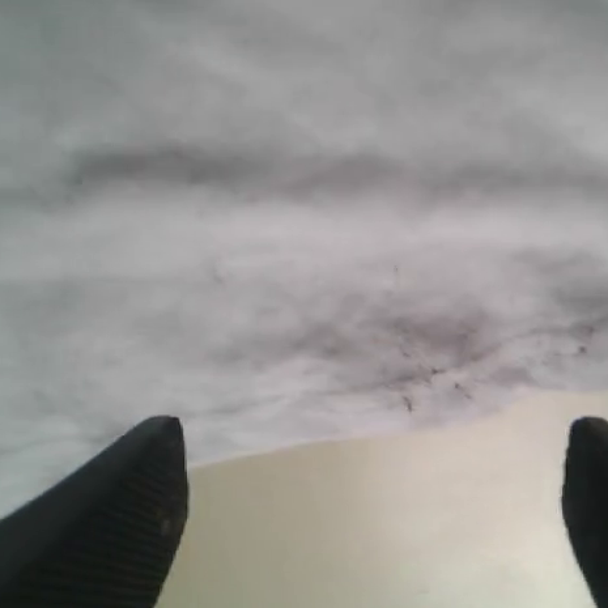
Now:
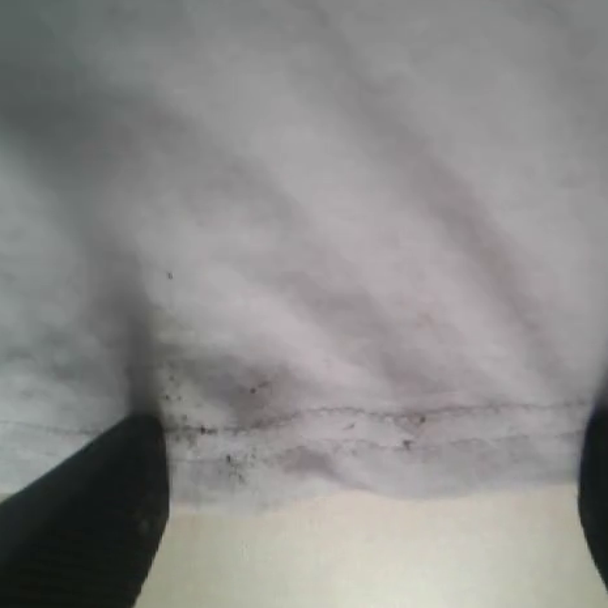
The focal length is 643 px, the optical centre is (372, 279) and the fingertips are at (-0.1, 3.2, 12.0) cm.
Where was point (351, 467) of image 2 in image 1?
[544, 373]
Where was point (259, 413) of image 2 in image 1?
[472, 350]
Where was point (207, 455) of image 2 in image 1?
[441, 388]
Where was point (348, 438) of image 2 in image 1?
[538, 353]
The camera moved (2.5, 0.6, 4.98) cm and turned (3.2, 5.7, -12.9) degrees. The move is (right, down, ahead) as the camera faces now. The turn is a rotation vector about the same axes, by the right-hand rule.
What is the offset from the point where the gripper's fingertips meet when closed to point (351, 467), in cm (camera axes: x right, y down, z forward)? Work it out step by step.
Match in image 1: (544, 373)
Lens distortion: small
With the camera's turn undone = (544, 373) rotated by (-3.2, -5.7, 12.9) degrees = (450, 436)
Disparity in x = 450 − 351 = 99 px
Pixels from centre = 450 − 372 = 78 px
Depth = (focal length × move right − pixels from centre × move ahead) ÷ disparity = (643 × 2.5 − 78 × 4.98) ÷ 99 = (1607.5 − 388.44) ÷ 99 = 1219.06 ÷ 99 = 12.3 cm
Right of the camera = (x − centre x) × depth ÷ focal length = (351 − 372) × 12.3 ÷ 643 = -0.4 cm
Down from the camera = (y − centre y) × depth ÷ focal length = (467 − 279) × 12.3 ÷ 643 = 3.6 cm
Offset = (right, down, depth) − fingertips = (-0.4, 3.6, 12.3) − (-0.1, 3.2, 12.0) = (-0.3, 0.4, 0.3) cm
Between the fingers? yes
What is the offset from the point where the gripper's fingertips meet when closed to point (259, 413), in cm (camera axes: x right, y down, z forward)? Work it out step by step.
Match in image 1: (472, 350)
Lens distortion: small
With the camera's turn undone = (472, 350) rotated by (-3.2, -5.7, 12.9) degrees = (386, 399)
Disparity in x = 386 − 259 = 127 px
Pixels from centre = 386 − 372 = 14 px
Depth = (focal length × move right − pixels from centre × move ahead) ÷ disparity = (643 × 2.5 − 14 × 4.98) ÷ 127 = (1607.5 − 69.72) ÷ 127 = 1537.78 ÷ 127 = 12.1 cm
Right of the camera = (x − centre x) × depth ÷ focal length = (259 − 372) × 12.1 ÷ 643 = -2.1 cm
Down from the camera = (y − centre y) × depth ÷ focal length = (413 − 279) × 12.1 ÷ 643 = 2.5 cm
Offset = (right, down, depth) − fingertips = (-2.1, 2.5, 12.1) − (-0.1, 3.2, 12.0) = (-2.0, -0.7, 0.1) cm
Between the fingers? maybe
